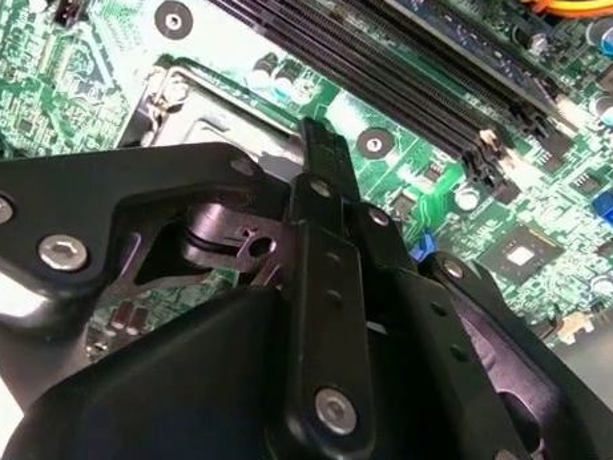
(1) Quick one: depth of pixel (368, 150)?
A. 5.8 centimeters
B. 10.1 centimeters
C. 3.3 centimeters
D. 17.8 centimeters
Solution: D.
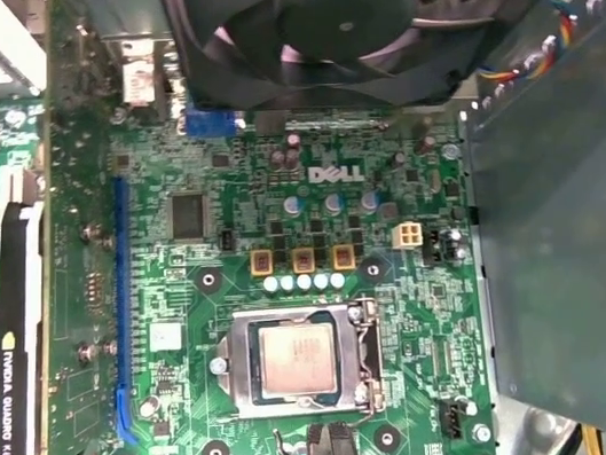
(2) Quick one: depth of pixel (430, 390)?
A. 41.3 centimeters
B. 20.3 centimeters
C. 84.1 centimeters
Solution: B.
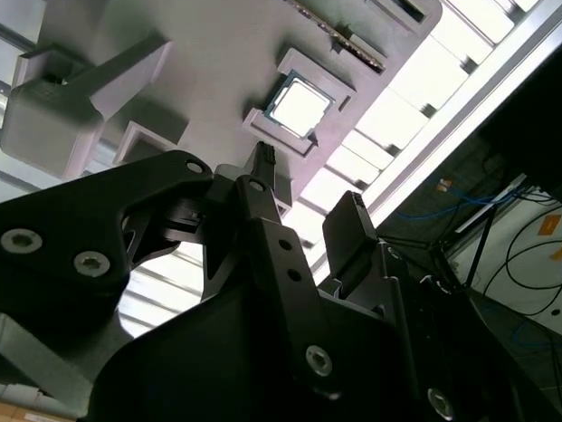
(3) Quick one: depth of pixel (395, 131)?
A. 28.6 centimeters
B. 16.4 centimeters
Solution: A.
